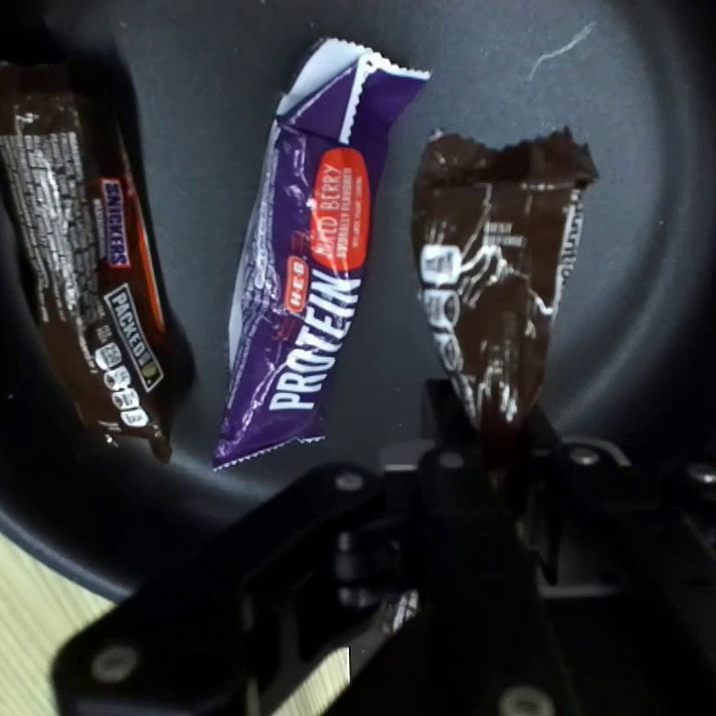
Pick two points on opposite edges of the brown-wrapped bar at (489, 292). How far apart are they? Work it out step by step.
True size: about 2.6 cm
Endpoints: (419, 276), (558, 309)
Apparent size = sqrt((558 - 419)^2 + (309 - 276)^2) = 143 px
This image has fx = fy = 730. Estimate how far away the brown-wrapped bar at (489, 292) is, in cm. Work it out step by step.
Distance = focal length * true size / apparent size = 730 * 2.6 / 143 = 13.3 cm
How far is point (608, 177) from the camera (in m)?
0.249
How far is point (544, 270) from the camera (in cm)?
13.0
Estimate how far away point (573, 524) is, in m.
0.116
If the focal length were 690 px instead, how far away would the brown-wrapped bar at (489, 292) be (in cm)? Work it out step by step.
Distance = focal length * true size / apparent size = 690 * 2.6 / 143 = 12.5 cm
